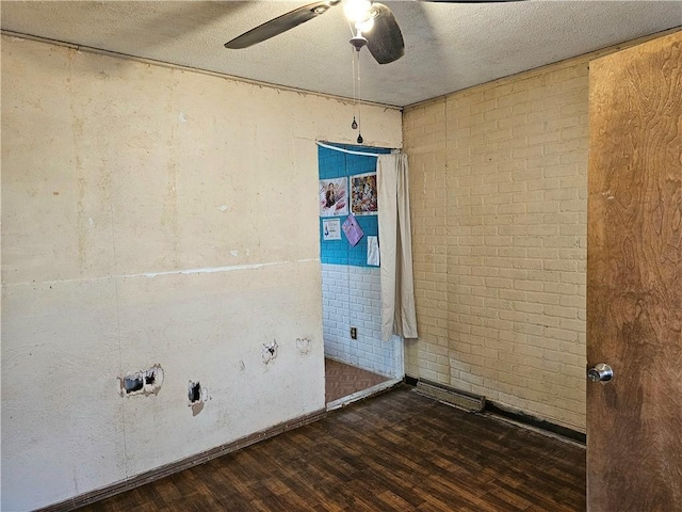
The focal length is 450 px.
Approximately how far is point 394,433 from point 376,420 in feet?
0.82

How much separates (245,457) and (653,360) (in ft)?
7.83

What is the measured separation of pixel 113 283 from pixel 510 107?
284cm

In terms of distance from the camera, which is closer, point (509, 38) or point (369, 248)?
point (509, 38)

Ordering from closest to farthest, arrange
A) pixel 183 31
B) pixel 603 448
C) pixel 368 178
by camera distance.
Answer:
pixel 603 448, pixel 183 31, pixel 368 178

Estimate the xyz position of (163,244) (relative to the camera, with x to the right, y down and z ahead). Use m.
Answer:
(-1.07, -0.07, 2.75)

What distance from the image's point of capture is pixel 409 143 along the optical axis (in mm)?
3963

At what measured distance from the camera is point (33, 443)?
2352 millimetres

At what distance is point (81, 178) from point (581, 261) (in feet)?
9.86

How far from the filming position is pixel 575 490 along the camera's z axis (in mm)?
2477

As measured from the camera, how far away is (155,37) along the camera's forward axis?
2.37 m

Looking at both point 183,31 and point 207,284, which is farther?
point 207,284

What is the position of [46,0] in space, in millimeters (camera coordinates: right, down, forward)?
(-1258, -1089, 1940)

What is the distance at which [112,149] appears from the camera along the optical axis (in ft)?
8.39

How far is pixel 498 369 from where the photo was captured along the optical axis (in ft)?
11.3

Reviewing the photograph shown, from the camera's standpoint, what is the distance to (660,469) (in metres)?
1.59

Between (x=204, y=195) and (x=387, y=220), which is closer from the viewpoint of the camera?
(x=204, y=195)

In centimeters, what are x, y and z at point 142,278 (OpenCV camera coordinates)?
(-117, 13, 267)

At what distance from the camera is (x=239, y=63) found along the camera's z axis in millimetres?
2770

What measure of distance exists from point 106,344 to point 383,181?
2.40 meters

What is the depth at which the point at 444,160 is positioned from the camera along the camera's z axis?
368cm

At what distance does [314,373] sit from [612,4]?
2876 mm

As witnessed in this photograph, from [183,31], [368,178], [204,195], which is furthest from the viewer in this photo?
[368,178]
